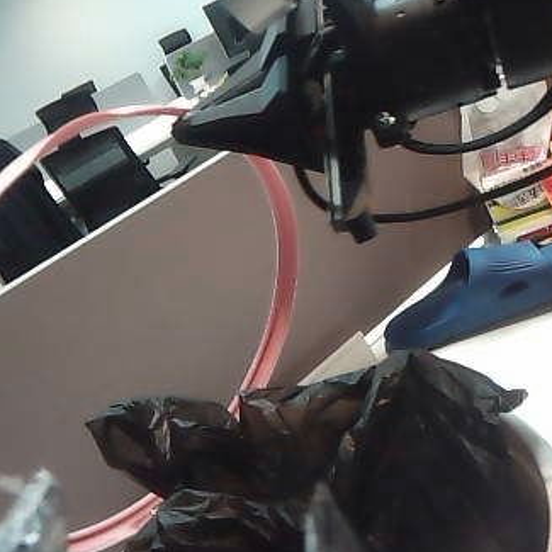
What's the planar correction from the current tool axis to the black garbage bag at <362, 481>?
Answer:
Right: 4.8 cm / down: 15.5 cm.
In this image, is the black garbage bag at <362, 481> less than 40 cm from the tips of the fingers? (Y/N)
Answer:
Y.
